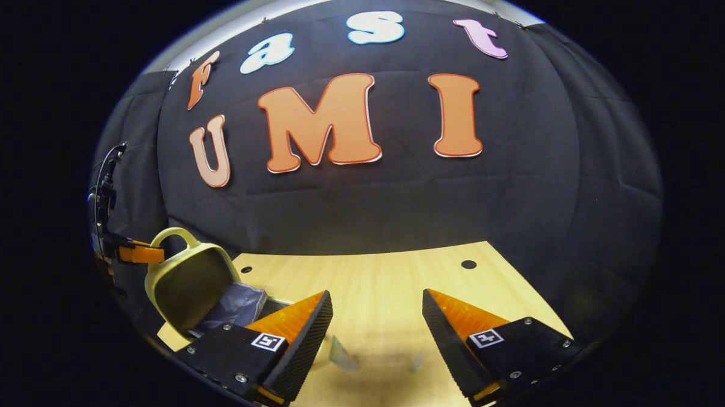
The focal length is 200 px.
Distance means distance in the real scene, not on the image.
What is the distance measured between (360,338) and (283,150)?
0.630 metres

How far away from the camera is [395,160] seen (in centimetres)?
55.6

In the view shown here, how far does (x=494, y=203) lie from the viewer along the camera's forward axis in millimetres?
590

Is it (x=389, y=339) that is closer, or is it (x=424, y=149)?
(x=389, y=339)

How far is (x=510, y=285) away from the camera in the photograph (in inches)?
16.04

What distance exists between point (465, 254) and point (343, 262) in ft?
1.500

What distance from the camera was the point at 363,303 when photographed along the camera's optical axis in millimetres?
477

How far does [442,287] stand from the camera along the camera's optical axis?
491 millimetres

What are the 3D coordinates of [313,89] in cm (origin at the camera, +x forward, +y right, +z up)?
(46.8, -14.7, 37.9)

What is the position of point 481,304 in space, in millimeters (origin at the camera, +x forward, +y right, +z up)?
(377, 312, -302)

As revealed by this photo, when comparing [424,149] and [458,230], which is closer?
[424,149]

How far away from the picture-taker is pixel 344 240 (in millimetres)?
705

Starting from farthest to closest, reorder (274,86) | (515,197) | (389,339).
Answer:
(515,197)
(274,86)
(389,339)

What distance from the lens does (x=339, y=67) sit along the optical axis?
435 millimetres

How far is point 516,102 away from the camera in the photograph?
1.353 ft

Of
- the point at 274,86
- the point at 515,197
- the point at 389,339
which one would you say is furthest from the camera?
the point at 515,197

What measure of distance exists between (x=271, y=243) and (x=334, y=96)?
66.6cm

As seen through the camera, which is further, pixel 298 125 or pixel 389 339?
pixel 298 125

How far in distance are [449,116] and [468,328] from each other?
583 millimetres

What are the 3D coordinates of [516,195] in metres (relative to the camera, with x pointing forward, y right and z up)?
(0.563, 0.574, 0.038)

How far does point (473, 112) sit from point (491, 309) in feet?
2.094

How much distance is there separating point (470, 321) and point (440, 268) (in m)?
0.557

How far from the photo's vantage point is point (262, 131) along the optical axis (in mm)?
533
